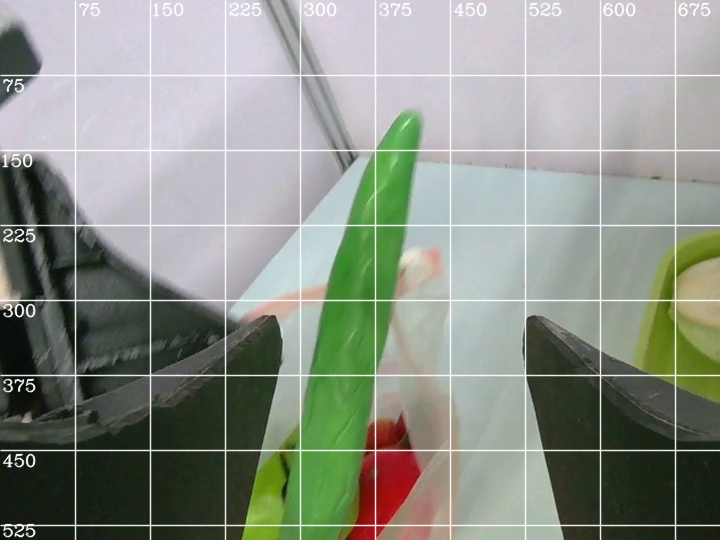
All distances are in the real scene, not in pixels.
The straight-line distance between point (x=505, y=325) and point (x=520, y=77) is 0.325 m.
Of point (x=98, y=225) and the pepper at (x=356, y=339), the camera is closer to the pepper at (x=356, y=339).
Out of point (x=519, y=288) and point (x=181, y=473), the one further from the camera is point (x=519, y=288).
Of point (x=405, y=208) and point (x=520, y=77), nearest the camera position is point (x=405, y=208).
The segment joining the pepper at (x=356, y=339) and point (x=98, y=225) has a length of 0.515 m.
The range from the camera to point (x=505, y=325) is 0.522 m.
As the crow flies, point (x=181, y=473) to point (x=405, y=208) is 0.131 m.
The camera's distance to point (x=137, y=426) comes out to 0.073 m.
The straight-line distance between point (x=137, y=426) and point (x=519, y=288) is 0.523 m.
